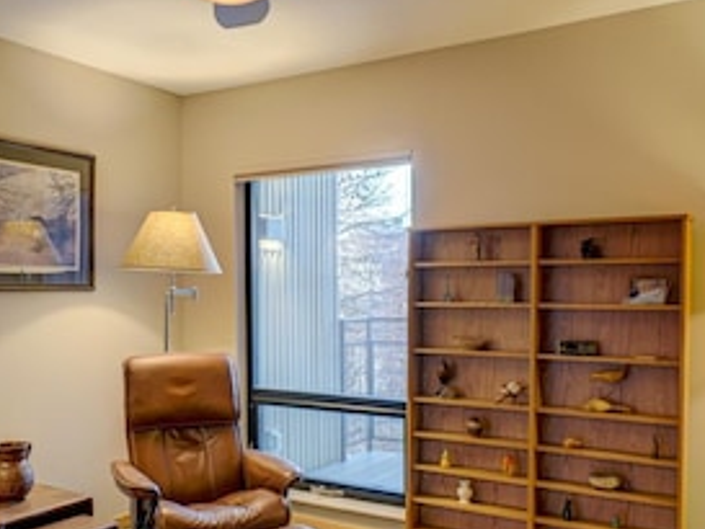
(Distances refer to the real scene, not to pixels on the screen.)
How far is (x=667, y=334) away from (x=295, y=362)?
186 centimetres

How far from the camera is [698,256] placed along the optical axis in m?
3.62

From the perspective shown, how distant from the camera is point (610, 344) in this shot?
147 inches

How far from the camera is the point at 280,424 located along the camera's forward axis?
4.60m

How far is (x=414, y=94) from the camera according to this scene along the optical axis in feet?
13.6

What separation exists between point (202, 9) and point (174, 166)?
153 centimetres

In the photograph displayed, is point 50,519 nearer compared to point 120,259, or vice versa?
point 50,519

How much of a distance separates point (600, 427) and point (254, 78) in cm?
251

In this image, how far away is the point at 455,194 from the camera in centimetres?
405

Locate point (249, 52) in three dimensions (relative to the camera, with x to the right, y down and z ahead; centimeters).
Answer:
(-54, -104, 397)

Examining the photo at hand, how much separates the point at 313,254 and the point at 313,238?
0.29 ft

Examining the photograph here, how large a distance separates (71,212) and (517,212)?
2159mm

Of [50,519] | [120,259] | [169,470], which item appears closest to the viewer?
[50,519]

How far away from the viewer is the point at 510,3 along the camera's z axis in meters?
3.56

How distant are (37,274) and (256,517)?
5.22ft

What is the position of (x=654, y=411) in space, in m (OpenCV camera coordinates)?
(1.23, 0.64, 3.61)

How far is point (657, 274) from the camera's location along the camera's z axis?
369cm

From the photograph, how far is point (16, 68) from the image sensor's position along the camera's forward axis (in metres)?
3.55

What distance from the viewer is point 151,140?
14.7ft

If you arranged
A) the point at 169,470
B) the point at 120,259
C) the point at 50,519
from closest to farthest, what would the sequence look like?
the point at 50,519, the point at 169,470, the point at 120,259

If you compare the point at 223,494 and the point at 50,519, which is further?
the point at 223,494

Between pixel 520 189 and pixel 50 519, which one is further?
pixel 520 189

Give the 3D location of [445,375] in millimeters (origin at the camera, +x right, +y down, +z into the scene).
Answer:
(427, 558, 3998)
